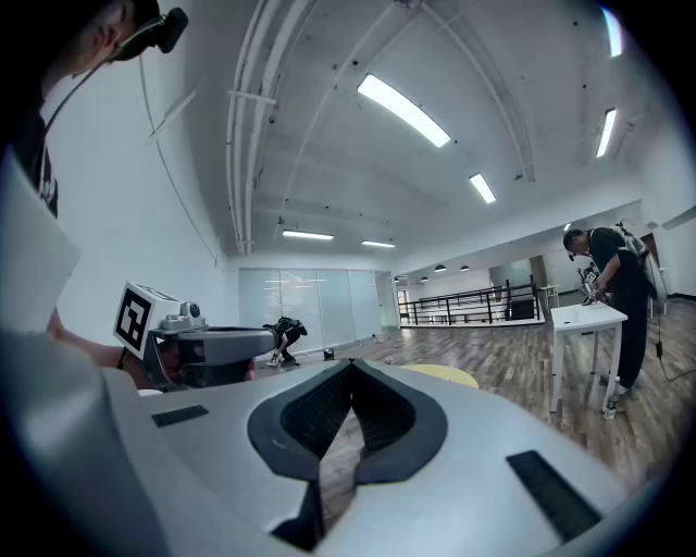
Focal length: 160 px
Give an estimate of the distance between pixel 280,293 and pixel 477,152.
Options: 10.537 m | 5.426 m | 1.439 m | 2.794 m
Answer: 5.426 m
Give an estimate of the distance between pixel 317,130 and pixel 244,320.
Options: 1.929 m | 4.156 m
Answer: 4.156 m
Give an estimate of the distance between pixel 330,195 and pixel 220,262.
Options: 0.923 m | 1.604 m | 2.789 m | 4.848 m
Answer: 2.789 m
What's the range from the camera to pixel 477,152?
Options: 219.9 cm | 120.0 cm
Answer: 219.9 cm
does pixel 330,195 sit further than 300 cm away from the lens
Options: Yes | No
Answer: Yes
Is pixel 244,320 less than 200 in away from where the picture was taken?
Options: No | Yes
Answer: Yes
